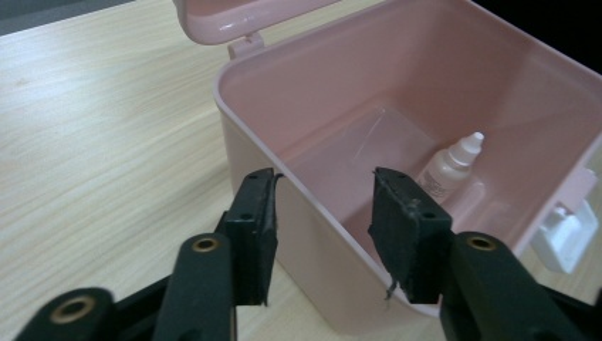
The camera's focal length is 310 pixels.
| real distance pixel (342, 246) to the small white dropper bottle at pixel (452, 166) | 0.163 metres. |
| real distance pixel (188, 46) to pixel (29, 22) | 1.389 metres. |
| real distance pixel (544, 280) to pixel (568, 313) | 0.252 metres. |
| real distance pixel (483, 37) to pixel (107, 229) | 0.325 metres. |
